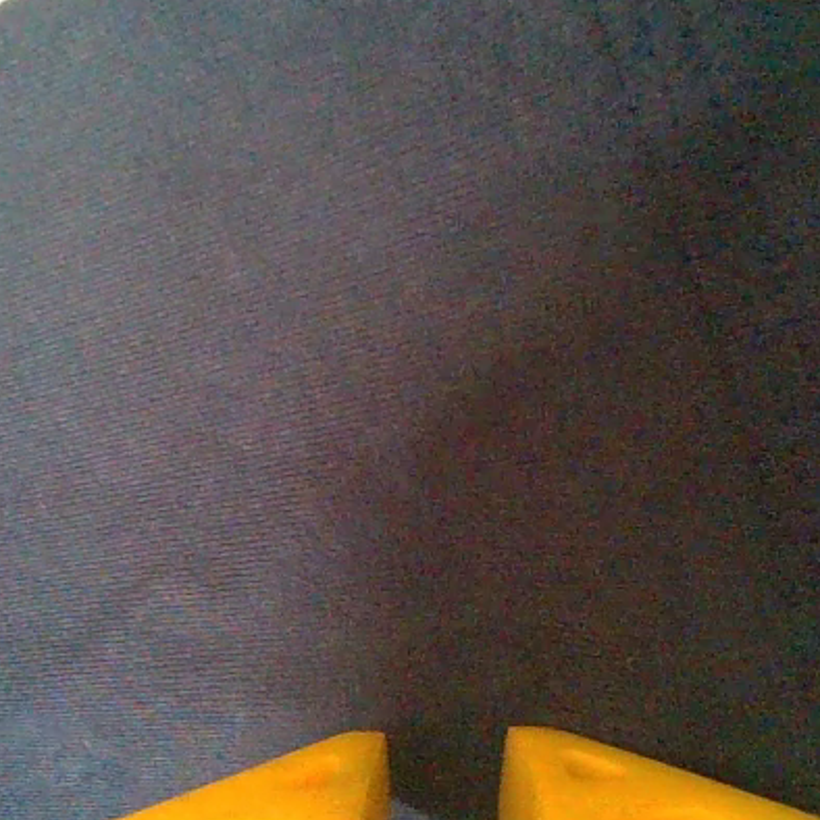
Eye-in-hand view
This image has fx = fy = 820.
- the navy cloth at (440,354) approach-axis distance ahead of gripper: 0.7 inches.
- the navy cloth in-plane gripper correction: 0.0 inches to the left, 1.7 inches up.
